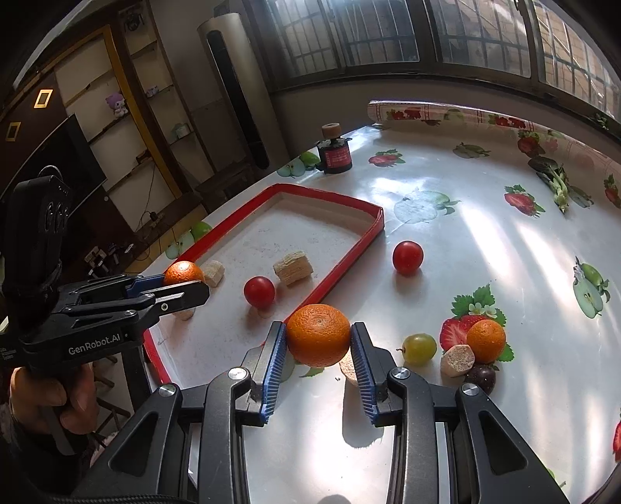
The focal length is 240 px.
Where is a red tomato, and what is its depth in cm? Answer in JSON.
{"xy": [259, 292], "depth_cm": 23.2}
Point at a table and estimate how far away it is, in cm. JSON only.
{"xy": [485, 247], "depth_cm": 22.5}
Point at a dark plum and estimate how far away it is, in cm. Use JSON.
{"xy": [481, 379], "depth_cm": 12.7}
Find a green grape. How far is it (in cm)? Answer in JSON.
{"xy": [418, 348], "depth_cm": 16.1}
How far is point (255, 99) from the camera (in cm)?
151.7
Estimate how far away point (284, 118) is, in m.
1.837
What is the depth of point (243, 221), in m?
0.361
